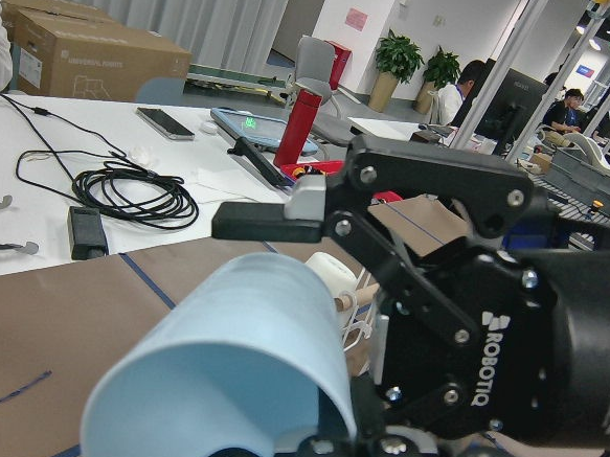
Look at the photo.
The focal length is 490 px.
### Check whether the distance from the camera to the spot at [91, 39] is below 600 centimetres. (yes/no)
Yes.

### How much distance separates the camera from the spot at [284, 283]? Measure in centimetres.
About 17.5 centimetres.

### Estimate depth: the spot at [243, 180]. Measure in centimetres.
About 118.7 centimetres.

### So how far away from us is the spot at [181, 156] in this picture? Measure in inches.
About 46.1 inches.

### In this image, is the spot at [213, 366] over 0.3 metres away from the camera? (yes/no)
No.

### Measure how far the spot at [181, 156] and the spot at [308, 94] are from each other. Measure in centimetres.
About 35.4 centimetres.

